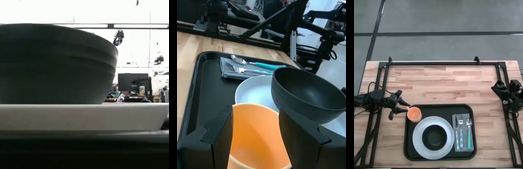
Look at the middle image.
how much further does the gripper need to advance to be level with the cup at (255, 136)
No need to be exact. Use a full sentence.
Along where the gripper points, the separation between its tips and the cup at (255, 136) is 8 centimetres.
